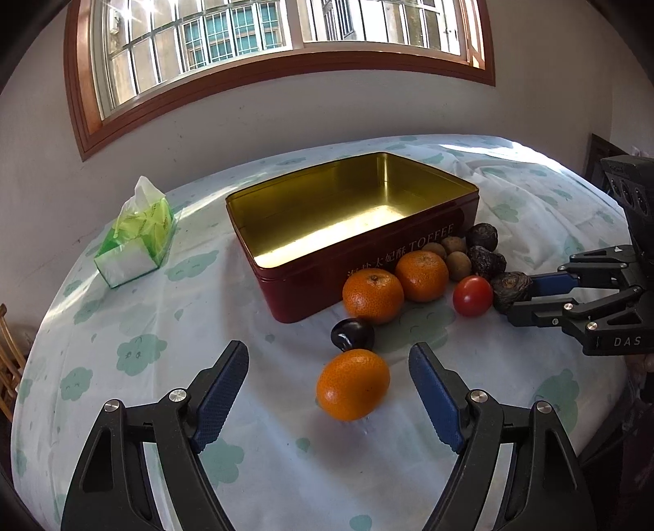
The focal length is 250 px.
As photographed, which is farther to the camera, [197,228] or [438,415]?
[197,228]

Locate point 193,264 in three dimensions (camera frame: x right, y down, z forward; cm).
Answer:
(-15.5, -1.4, 25.9)

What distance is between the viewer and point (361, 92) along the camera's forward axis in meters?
0.609

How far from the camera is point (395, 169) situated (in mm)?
331

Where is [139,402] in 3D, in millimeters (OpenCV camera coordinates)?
(-144, 97, 134)

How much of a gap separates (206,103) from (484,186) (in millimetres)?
704

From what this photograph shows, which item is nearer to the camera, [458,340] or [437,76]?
[458,340]

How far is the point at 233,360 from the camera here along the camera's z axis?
9.7 centimetres

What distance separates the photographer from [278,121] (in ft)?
2.013

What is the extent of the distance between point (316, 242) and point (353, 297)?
11.2 centimetres

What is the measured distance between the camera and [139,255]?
244mm

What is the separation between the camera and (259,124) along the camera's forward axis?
604 mm

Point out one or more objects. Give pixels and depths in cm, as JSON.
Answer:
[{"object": "small black glossy fruit", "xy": [352, 335], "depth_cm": 14.8}, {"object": "green tissue pack", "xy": [137, 237], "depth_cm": 23.6}]

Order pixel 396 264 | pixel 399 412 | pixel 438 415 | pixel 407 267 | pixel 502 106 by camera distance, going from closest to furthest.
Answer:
1. pixel 438 415
2. pixel 399 412
3. pixel 407 267
4. pixel 396 264
5. pixel 502 106

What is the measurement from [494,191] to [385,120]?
531 mm

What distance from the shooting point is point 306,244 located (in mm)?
258

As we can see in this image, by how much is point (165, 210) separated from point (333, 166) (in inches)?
10.16

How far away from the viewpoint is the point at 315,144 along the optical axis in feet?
2.253
